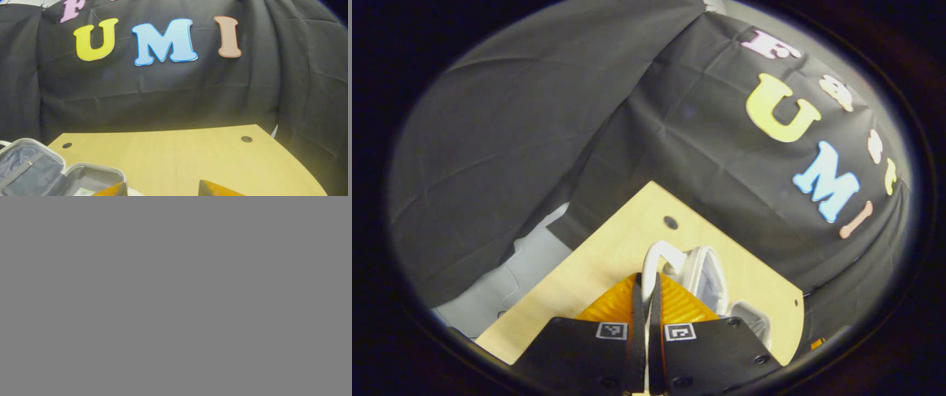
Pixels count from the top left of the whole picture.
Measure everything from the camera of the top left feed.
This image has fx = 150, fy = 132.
lens-to-surface at 50,134 distance:
30.0 inches.
measured distance the surface at 206,74 to the surface at 185,21:
14.4 inches.
the surface at 129,50 or the surface at 234,143 in front:
The surface at 234,143.
the surface at 206,74 depth (from camera):
30.1 inches.
depth reading for the surface at 185,21:
28.1 inches.
real distance the surface at 268,95 to the surface at 50,134:
60.5 inches.
the surface at 202,42 depth estimate:
28.9 inches.
